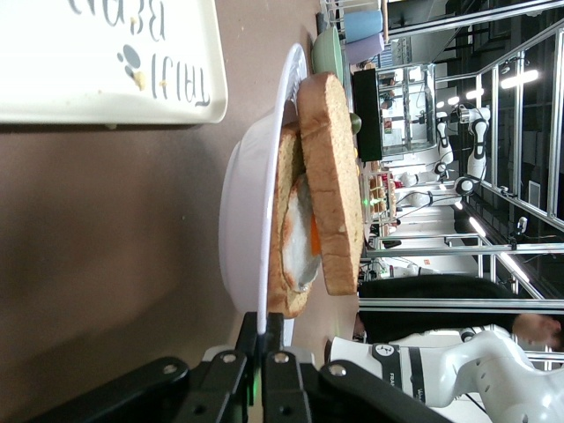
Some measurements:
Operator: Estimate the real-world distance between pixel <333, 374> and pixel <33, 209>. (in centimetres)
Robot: 13.6 cm
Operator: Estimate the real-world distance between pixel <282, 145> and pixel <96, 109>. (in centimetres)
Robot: 9.6 cm
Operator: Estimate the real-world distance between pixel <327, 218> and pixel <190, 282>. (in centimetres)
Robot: 12.2 cm
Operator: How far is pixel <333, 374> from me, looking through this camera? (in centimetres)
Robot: Roughly 10.9 cm.
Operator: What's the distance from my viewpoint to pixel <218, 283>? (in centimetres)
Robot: Pixel <218, 283> sits about 28.9 cm away.
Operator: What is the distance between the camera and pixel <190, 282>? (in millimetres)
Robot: Around 252 mm.
